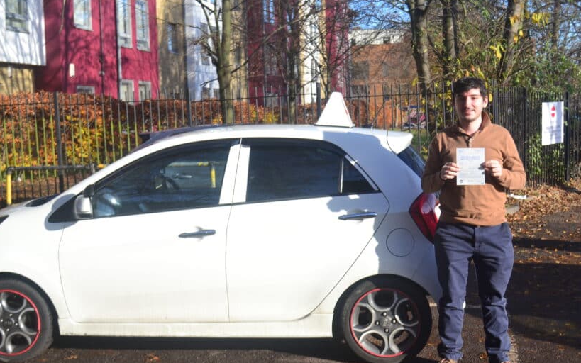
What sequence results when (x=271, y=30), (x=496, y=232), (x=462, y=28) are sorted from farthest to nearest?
(x=271, y=30) → (x=462, y=28) → (x=496, y=232)

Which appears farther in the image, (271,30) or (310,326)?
(271,30)

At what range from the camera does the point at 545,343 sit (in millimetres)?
5516

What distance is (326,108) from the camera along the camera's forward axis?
19.2ft

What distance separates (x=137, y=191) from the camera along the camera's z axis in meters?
5.35

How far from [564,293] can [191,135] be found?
12.9 ft

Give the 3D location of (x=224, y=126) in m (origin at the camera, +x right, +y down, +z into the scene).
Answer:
(-0.51, -0.43, 5.75)

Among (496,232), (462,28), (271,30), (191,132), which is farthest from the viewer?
(271,30)

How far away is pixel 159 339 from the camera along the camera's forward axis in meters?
5.98

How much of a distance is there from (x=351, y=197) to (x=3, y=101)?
12.0 metres

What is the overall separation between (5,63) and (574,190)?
15.2m

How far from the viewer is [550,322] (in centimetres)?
606

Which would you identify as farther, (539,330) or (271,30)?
(271,30)

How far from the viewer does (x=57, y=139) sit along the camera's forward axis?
12858mm

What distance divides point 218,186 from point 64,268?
1.22m

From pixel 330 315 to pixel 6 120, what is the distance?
11506 millimetres

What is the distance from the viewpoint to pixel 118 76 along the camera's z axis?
2469cm

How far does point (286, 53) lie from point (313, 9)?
259 centimetres

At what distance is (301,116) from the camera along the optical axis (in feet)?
61.8

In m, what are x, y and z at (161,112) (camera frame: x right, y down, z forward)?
(-3.15, -1.69, 18.02)

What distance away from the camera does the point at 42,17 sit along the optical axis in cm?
2155

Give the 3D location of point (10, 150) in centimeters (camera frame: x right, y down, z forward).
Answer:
(-592, -66, 1571)
